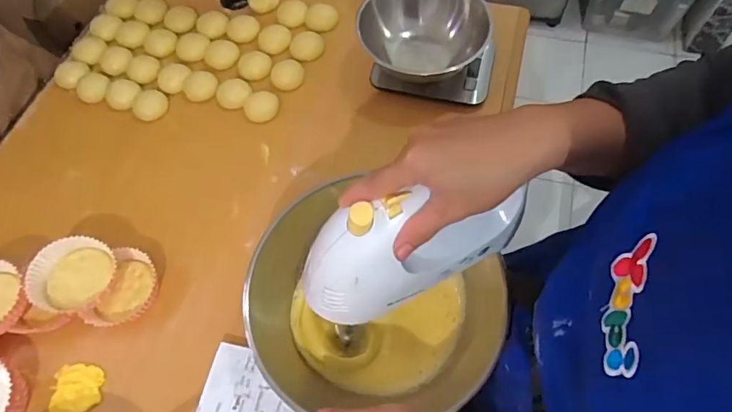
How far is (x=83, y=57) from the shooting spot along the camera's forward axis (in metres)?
0.778

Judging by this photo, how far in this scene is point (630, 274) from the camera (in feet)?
0.812

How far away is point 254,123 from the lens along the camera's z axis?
70.2 cm

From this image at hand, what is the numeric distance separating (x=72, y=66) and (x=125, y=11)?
0.144 m

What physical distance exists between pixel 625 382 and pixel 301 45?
66.3 centimetres

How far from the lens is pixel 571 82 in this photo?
1782 millimetres

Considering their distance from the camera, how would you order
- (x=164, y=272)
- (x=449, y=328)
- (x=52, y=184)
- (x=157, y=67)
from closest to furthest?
(x=449, y=328)
(x=164, y=272)
(x=52, y=184)
(x=157, y=67)

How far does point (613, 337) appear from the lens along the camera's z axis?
0.808 feet

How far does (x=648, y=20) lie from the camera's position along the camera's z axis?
5.256 ft

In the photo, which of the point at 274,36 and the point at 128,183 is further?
the point at 274,36

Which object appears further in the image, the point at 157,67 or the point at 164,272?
the point at 157,67

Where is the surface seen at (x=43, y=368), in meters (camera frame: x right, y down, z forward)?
(-0.385, 0.192, 0.584)

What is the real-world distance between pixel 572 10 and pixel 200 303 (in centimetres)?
164.8

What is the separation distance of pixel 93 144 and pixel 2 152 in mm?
118

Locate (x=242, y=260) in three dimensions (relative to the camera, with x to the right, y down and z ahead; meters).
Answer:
(-0.159, 0.069, 0.622)

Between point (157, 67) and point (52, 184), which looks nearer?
point (52, 184)

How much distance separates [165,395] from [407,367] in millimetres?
275

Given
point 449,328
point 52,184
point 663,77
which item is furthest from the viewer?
point 52,184

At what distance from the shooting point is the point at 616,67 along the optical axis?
5.692 feet

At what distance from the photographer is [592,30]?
5.504ft

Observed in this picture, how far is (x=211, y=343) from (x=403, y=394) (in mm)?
234

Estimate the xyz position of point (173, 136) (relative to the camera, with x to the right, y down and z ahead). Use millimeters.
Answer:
(-288, -105, 713)

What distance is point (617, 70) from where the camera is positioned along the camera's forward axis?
5.702 ft
